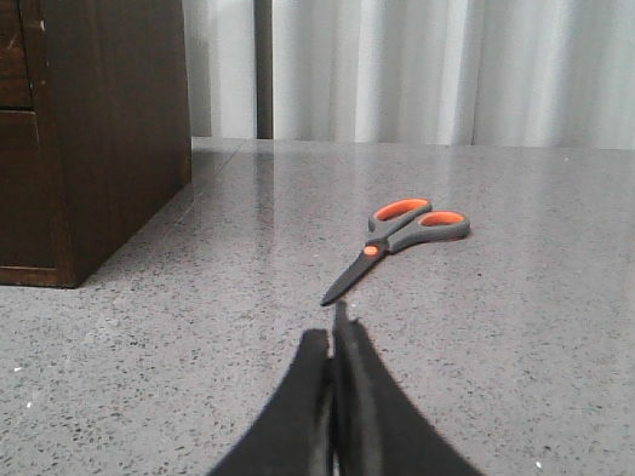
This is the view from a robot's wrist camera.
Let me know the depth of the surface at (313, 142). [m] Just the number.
0.791
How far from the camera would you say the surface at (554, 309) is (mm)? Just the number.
375
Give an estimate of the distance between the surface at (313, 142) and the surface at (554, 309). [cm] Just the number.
47.5
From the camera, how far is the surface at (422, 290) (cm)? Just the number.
39.7
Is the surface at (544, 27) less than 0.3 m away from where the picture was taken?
Nope
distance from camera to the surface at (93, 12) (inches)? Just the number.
15.0
